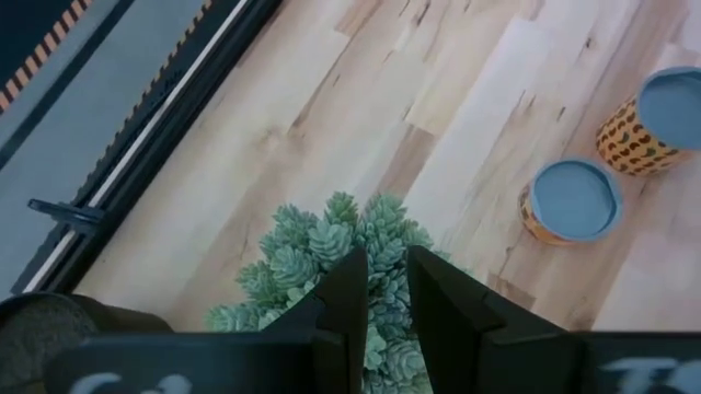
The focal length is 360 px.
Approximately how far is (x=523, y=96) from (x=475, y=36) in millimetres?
79

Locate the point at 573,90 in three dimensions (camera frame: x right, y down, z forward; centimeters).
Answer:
(20.0, -10.1, 32.0)

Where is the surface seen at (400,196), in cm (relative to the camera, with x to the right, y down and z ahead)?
(4.1, -0.4, 31.7)

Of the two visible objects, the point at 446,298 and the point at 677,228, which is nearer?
the point at 446,298

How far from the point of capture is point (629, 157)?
0.275 meters

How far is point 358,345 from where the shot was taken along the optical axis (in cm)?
7.3

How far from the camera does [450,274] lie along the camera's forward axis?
84 mm

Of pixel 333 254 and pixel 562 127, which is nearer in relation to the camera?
pixel 333 254

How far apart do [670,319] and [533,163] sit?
0.153 m

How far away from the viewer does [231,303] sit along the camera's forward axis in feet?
1.027

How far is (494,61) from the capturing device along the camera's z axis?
1.110 feet

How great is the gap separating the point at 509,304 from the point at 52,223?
1.369 feet

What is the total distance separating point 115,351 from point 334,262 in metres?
0.147

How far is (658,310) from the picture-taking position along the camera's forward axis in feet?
0.875

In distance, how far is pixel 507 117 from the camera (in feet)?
1.056

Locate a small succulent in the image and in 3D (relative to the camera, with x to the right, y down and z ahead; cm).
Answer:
[330,246], at (-1.2, 2.3, 17.8)

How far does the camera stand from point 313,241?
0.178 meters

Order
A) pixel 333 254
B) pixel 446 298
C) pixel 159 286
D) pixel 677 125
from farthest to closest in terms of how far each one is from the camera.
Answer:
pixel 159 286 > pixel 677 125 > pixel 333 254 > pixel 446 298
